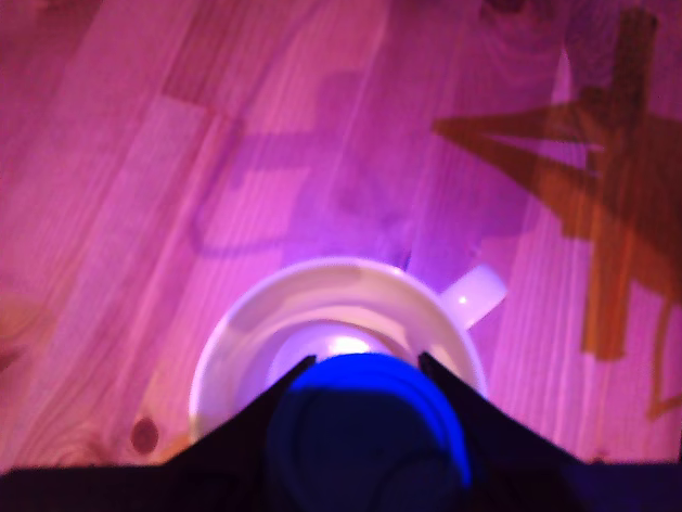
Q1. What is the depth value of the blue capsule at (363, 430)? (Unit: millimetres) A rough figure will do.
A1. ~79 mm

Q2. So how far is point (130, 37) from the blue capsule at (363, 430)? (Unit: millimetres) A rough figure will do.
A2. ~244 mm

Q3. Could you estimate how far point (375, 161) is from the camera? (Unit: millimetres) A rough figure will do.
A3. ~236 mm

